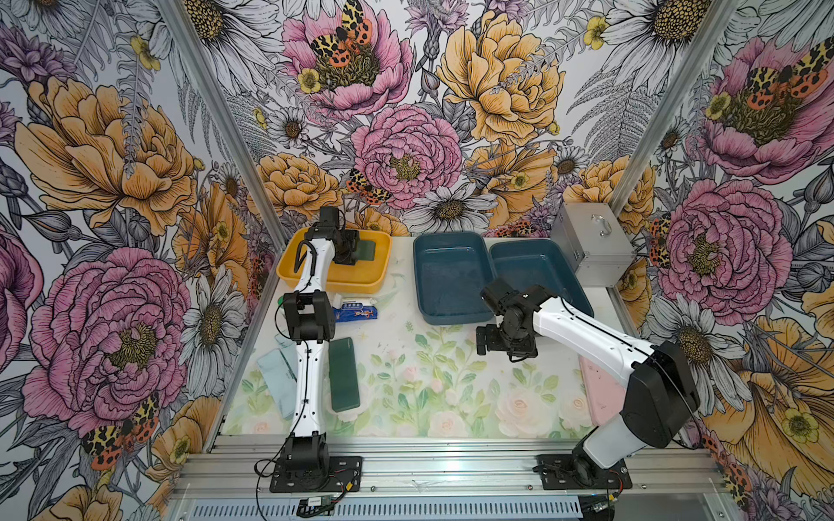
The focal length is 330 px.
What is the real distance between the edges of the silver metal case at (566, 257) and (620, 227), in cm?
19.8
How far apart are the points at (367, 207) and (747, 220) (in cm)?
100.6
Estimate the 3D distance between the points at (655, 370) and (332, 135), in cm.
94.0
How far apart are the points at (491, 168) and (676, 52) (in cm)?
51.6
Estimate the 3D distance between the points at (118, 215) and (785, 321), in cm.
125.5
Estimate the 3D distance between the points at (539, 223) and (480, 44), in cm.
64.6
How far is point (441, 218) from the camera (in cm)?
121.0
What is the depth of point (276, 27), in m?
0.765
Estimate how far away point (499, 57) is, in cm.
81.9
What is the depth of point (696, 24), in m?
0.768
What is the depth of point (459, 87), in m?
0.869
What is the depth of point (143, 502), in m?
0.658
